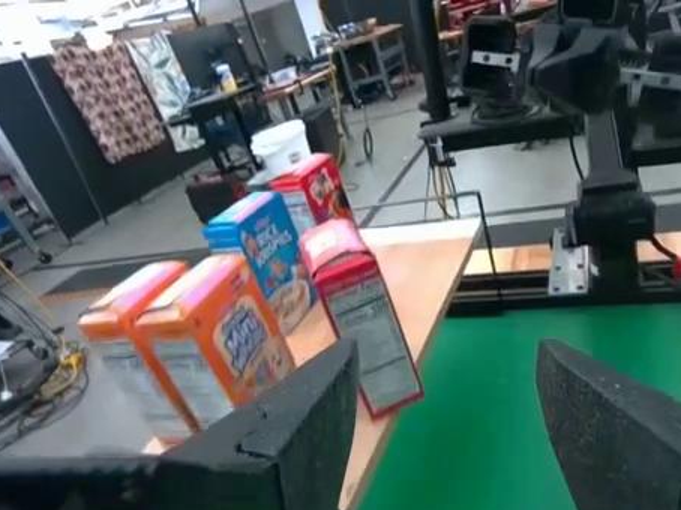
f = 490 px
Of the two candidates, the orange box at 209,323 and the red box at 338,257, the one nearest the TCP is the red box.
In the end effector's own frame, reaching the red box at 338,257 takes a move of 50 mm to the left, 34 mm down and 179 mm forward.
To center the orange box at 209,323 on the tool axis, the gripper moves 134 mm to the left and 77 mm down.
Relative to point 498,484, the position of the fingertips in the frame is higher.
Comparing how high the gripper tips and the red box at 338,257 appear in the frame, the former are lower.
